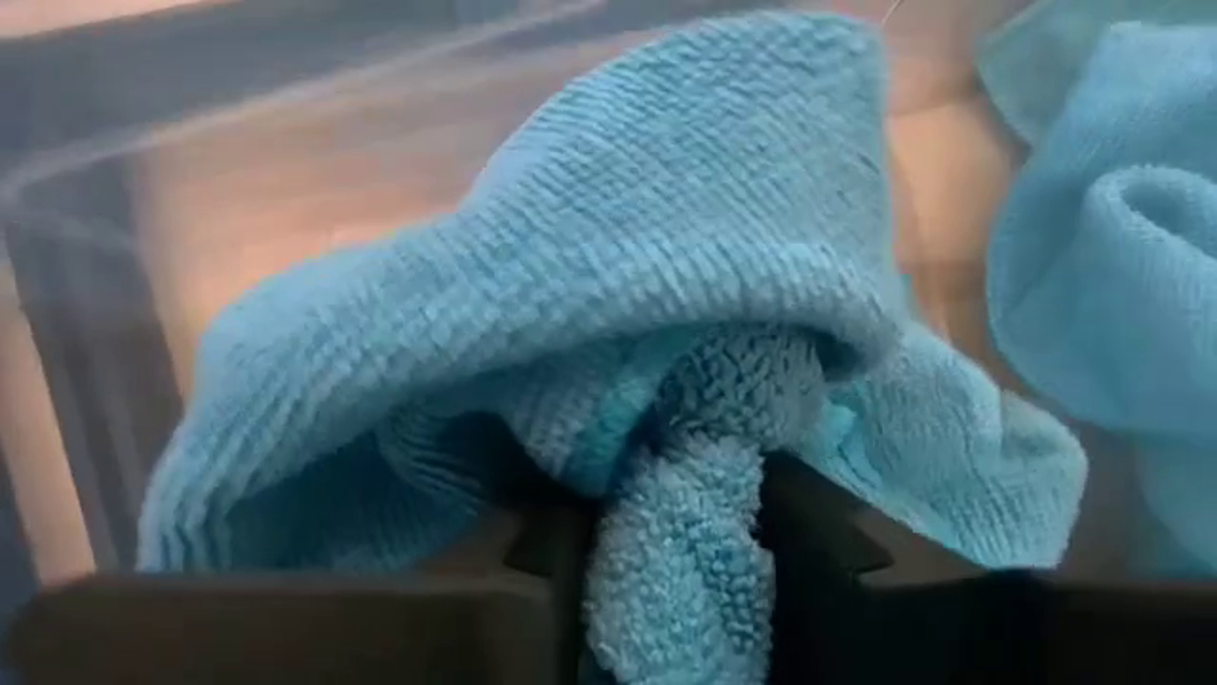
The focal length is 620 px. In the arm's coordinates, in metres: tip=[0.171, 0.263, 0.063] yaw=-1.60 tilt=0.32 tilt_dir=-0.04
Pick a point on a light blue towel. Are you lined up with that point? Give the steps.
Light blue towel: at (628, 286)
Where the gripper would land: (669, 455)
Gap right in the image ≈ -0.008 m
Gap up in the image ≈ 0.028 m
Image right, in the arm's axes = (cos(yaw), sin(yaw)) = (cos(-1.60), sin(-1.60)) = (-0.029, -1.000)
Image up, in the arm's axes = (-sin(yaw), cos(yaw)) = (1.000, -0.029)
Move = gap right × image right + gap up × image up = -0.008 × (-0.029, -1.000) + 0.028 × (1.000, -0.029) = (0.028, 0.007) m
Target = tip + move = (0.171, 0.263) + (0.028, 0.007) = (0.199, 0.270) m
Length of the move = √(0.028² + 0.007²) = 0.029 m
Lined up (within 0.02 m)? 0.029 ≥ 0.02, so no
